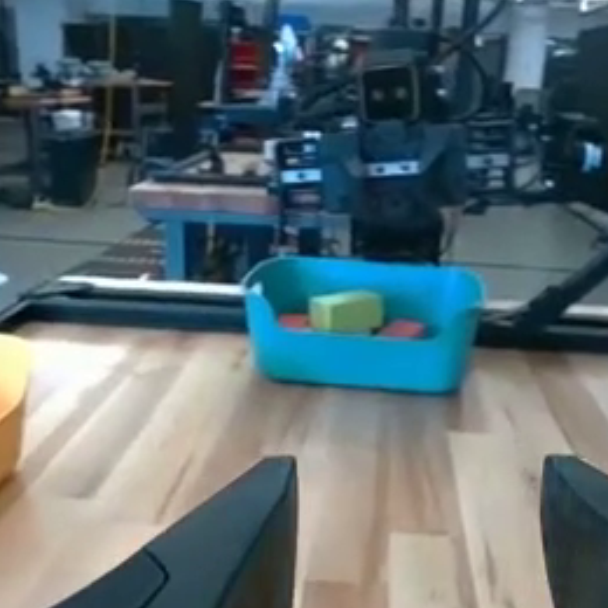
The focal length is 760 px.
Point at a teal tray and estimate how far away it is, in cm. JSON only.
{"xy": [433, 295], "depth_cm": 71.7}
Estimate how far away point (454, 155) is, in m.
0.57
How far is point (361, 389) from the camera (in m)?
0.64
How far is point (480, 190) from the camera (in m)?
0.58
